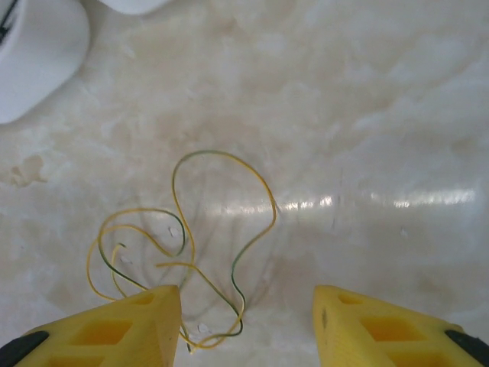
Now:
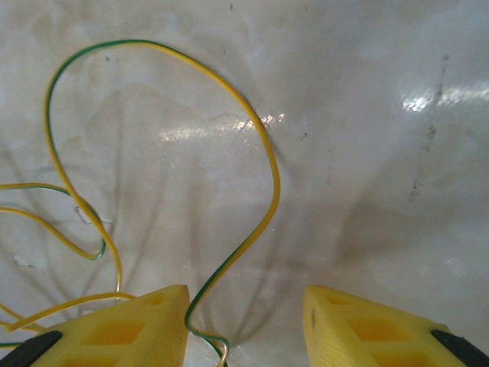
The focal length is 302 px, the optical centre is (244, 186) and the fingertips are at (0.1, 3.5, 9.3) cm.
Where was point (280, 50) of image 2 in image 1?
[279, 162]
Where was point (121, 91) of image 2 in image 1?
[206, 171]
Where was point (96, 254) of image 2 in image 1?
[175, 254]
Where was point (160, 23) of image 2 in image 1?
[230, 147]
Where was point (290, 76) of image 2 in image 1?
[283, 172]
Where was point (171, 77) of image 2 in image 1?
[231, 168]
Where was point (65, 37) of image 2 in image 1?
[183, 146]
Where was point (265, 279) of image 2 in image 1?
[266, 267]
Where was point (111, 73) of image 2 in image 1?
[203, 163]
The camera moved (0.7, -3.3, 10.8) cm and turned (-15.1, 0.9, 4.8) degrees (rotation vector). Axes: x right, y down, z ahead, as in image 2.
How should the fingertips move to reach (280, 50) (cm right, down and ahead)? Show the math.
Match in image 1: (279, 162)
Lens distortion: small, but there's too little parallax to triangulate reliably
Depth ≈ 8.1 cm
Right of the camera = (x - centre x) × depth / focal length = (280 - 244) × 8.1 / 302 = 1.0 cm
Down from the camera = (y - centre y) × depth / focal length = (50 - 186) × 8.1 / 302 = -3.6 cm
Offset = (right, down, depth) - fingertips = (1.0, -3.6, 8.1) - (0.1, 3.5, 9.3) = (0.9, -7.1, -1.2) cm
Between the fingers? no
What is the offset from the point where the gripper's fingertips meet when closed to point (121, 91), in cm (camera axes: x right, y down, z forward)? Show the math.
Match in image 1: (206, 171)
Lens distortion: small
Without the rotation = (206, 171) rotated by (15.1, -0.9, -4.8) degrees = (195, 92)
Disparity in x = 195 - 121 = 74 px
Pixels from centre = 195 - 244 = -49 px
Depth = (focal length × move right - pixels from centre × move ahead) / disparity = (302 × 0.7 - (-49) × 10.8) / 74 = (211.4 - (-529.2)) / 74 = 740.6 / 74 = 10.0 cm
Right of the camera = (x - centre x) × depth / focal length = (121 - 244) × 10.0 / 302 = -4.1 cm
Down from the camera = (y - centre y) × depth / focal length = (91 - 186) × 10.0 / 302 = -3.1 cm
Offset = (right, down, depth) - fingertips = (-4.1, -3.1, 10.0) - (0.1, 3.5, 9.3) = (-4.2, -6.6, 0.7) cm
Between the fingers? no
